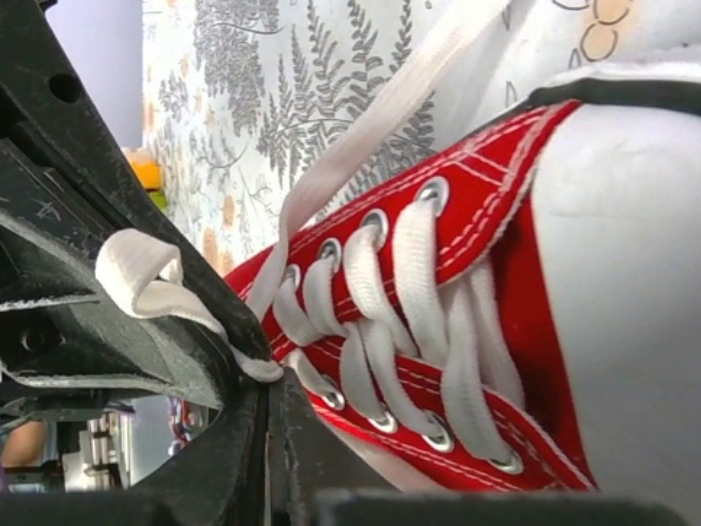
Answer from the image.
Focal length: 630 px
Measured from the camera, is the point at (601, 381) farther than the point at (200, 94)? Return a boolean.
False
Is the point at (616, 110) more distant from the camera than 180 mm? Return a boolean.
False
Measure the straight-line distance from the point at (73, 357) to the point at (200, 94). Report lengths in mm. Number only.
299
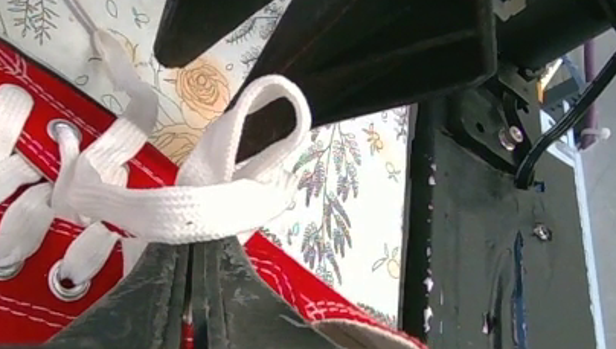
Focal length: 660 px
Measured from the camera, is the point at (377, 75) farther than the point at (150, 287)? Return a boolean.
True
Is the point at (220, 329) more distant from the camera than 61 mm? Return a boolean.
True
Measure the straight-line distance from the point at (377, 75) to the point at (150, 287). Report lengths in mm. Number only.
108
